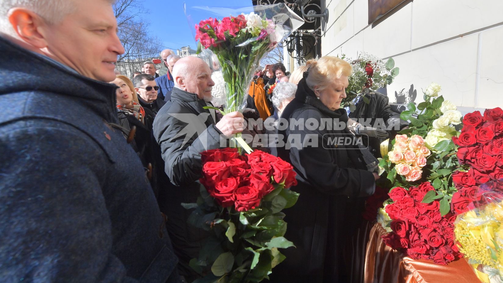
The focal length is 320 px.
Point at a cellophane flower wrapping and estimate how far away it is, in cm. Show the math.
Position in the image: (244, 44)
Endpoints: (224, 111), (279, 3)
Apparent size = sqrt((279 - 224)^2 + (111 - 3)^2) = 121 px
Real size ≈ 53.2 cm
Depth = focal length * real size / apparent size = 320 * 53.2 / 121 = 140.7 cm
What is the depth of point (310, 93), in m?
1.705
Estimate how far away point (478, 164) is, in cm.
117.0
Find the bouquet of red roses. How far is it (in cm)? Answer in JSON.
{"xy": [239, 225], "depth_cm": 104.2}
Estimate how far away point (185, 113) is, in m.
1.557
